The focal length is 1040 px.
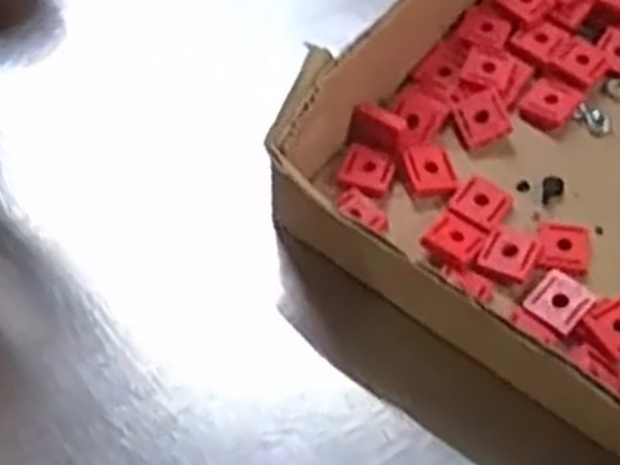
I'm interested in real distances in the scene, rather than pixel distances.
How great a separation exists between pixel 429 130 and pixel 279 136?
51mm

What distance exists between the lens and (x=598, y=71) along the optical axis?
28.7cm

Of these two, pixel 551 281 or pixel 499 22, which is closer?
pixel 551 281

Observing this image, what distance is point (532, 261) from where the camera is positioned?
9.90 inches

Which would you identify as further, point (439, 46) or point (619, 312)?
point (439, 46)

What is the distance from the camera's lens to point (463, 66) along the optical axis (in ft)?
0.933

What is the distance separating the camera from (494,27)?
0.955ft

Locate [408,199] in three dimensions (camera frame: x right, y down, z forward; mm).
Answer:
(26, -9, 269)

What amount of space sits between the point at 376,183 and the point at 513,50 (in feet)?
0.192

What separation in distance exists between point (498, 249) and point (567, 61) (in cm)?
6.6

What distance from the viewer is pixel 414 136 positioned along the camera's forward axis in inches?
10.69

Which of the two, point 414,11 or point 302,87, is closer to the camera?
point 302,87

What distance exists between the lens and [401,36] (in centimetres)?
27.5

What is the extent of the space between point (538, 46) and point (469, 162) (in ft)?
0.140

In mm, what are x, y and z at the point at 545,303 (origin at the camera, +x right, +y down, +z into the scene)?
(57, 17, 247)

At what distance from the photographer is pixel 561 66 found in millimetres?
286

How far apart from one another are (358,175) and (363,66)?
0.028 metres

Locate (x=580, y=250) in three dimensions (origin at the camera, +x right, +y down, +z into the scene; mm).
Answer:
(68, 5, 257)

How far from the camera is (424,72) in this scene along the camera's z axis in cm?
28.8

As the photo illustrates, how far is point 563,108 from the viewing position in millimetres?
280
